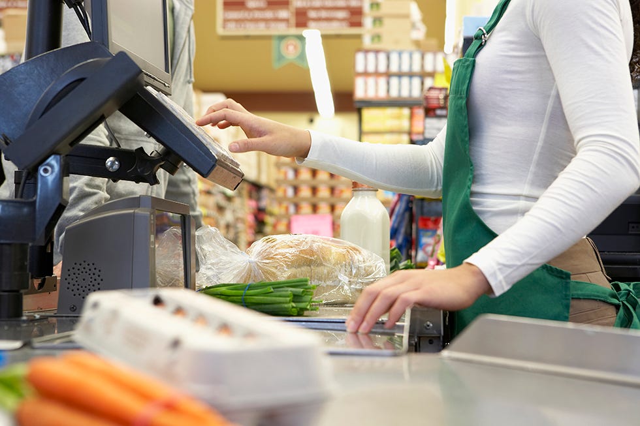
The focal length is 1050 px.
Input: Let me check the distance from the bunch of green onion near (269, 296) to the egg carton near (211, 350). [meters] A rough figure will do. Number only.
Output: 0.7
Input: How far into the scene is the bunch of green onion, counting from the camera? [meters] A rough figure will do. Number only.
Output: 1.7
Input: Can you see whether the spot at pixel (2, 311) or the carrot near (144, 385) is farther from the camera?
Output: spot at pixel (2, 311)
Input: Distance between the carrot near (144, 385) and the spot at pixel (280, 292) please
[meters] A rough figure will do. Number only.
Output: 0.7
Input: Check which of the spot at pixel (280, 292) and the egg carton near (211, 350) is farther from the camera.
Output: spot at pixel (280, 292)
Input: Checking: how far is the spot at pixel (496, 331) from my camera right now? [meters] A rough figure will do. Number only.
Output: 1.3
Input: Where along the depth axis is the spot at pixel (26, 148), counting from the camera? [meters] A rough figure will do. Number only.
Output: 1.5
